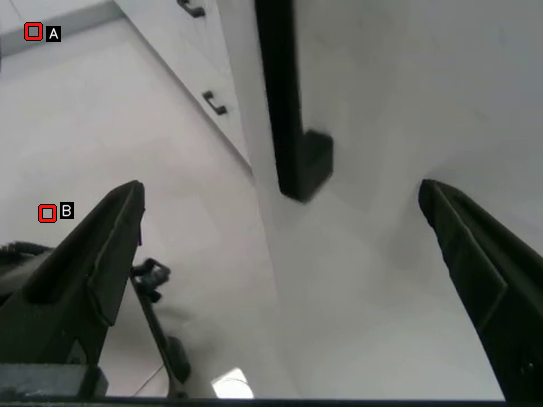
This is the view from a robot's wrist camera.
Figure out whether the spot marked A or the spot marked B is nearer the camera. The spot marked B.
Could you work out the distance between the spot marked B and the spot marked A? Around 1237 millimeters.
